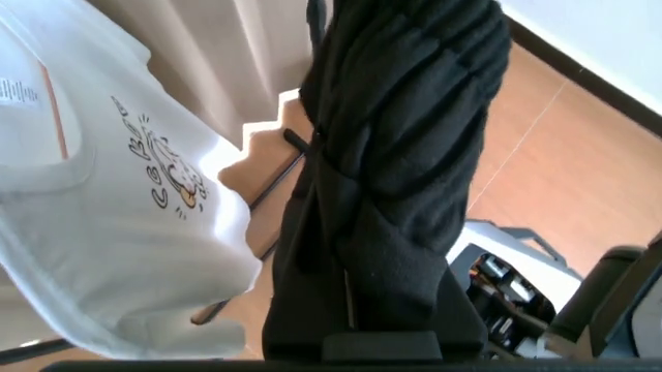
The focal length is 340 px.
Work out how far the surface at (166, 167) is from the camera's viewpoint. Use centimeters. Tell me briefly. The depth is 50.3 cm.
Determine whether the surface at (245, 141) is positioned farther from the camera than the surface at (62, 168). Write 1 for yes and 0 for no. 1
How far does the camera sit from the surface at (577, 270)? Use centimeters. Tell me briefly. 115.0 cm from the camera.
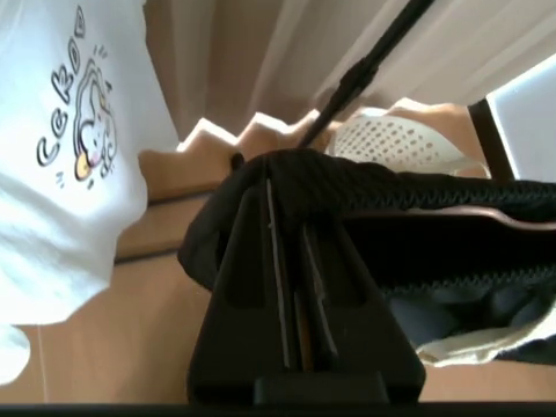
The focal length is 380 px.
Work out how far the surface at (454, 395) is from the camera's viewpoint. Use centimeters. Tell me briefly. The depth is 120.2 cm.
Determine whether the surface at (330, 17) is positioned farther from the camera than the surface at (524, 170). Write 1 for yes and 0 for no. 0
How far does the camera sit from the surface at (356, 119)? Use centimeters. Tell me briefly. 110.9 cm from the camera.
